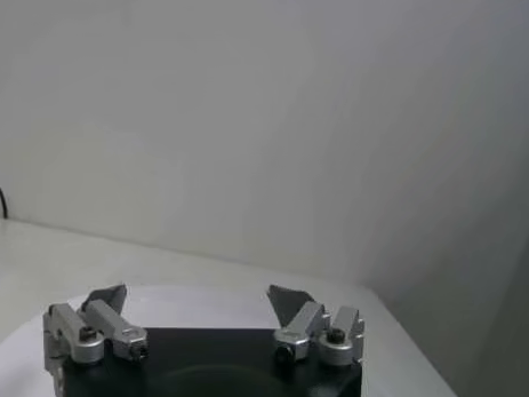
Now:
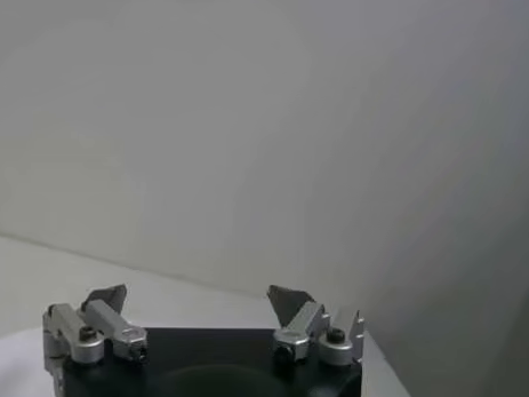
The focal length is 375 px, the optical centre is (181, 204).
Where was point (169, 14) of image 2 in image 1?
[184, 17]
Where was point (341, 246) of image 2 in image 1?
[349, 219]
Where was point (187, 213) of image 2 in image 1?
[208, 196]
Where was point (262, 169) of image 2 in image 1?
[274, 153]
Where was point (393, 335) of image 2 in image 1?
[401, 298]
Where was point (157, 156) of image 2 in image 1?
[178, 146]
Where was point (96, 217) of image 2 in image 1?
[126, 204]
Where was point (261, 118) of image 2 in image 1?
[271, 106]
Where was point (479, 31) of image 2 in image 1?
[468, 15]
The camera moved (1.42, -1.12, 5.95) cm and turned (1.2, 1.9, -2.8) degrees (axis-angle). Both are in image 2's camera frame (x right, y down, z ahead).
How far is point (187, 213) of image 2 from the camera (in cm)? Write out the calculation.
In image 1: (208, 196)
Lens distortion: small
Without the rotation = (208, 196) rotated by (-1.2, -1.9, 2.8) degrees = (196, 205)
Parallax in x = 196 − 187 = 9 px, too small to triangulate
Depth by eye ≈ 54.8 cm
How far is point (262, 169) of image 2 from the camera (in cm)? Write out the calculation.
In image 1: (274, 153)
Lens distortion: small
Without the rotation = (274, 153) rotated by (-1.2, -1.9, 2.8) degrees = (263, 166)
Parallax in y = 166 − 169 = -3 px, too small to triangulate
Depth by eye ≈ 51.9 cm
